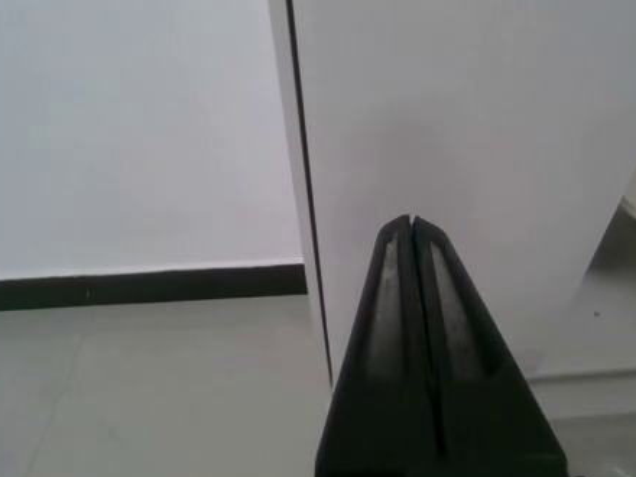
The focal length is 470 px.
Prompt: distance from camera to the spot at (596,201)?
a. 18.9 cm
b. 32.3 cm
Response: b.

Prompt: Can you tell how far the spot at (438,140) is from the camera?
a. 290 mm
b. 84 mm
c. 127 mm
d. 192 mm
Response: a.

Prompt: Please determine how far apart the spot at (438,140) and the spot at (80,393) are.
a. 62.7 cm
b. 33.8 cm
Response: a.

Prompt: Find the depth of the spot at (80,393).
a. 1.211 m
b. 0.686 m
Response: b.

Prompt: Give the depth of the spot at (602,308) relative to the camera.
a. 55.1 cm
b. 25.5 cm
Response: a.

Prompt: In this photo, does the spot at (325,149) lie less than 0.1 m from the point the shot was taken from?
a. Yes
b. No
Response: b.

